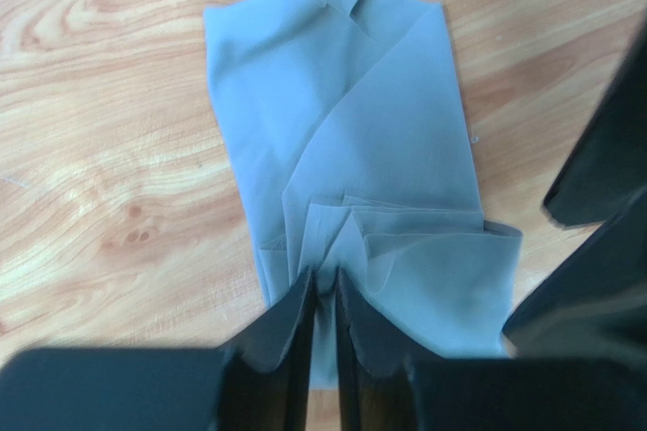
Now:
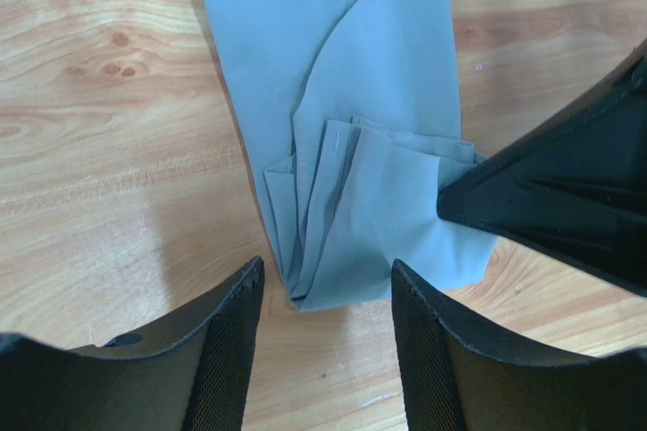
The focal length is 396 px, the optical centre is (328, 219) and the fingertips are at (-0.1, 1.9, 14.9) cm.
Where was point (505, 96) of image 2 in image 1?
[516, 161]
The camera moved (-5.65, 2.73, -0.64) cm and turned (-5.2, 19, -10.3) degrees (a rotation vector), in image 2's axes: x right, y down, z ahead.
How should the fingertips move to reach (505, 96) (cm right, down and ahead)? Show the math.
In image 1: (516, 161)
Lens distortion: small
With the camera's turn undone = (516, 161) rotated by (5.2, -19, 10.3) degrees = (384, 152)
Disparity in x = 384 - 505 = -121 px
Pixels from centre = 384 - 328 = 56 px
Depth = (focal length * move right - pixels from centre * move ahead) / disparity = (396 * (-5.65) - 56 * (-0.64)) / (-121) = (-2237.4 - (-35.84)) / (-121) = -2201.56 / (-121) = 18.2 cm
Right of the camera = (x - centre x) * depth / focal length = (505 - 328) * 18.2 / 396 = 8.1 cm
Down from the camera = (y - centre y) * depth / focal length = (96 - 219) * 18.2 / 396 = -5.7 cm
From the fingertips = (right, down, depth) - fingertips = (8.1, -5.7, 18.2) - (-0.1, 1.9, 14.9) = (8.2, -7.6, 3.3) cm
Between the fingers? no
